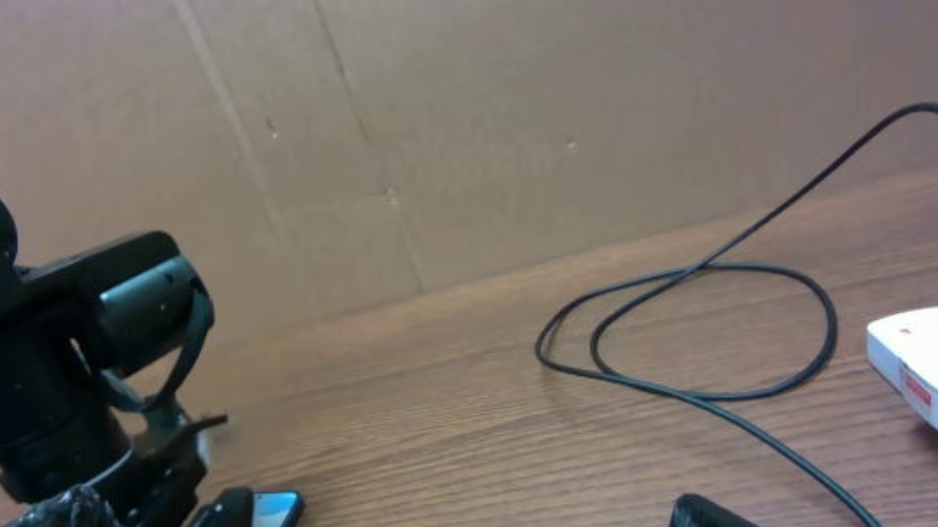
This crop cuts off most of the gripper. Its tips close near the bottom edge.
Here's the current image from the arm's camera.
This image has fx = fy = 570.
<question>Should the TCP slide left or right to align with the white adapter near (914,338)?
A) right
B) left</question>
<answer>A</answer>
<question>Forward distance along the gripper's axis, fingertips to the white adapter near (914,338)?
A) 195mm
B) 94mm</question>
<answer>A</answer>
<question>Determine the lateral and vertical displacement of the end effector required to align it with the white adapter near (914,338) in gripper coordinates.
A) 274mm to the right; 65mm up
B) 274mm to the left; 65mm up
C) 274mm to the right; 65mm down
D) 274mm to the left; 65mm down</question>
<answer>C</answer>
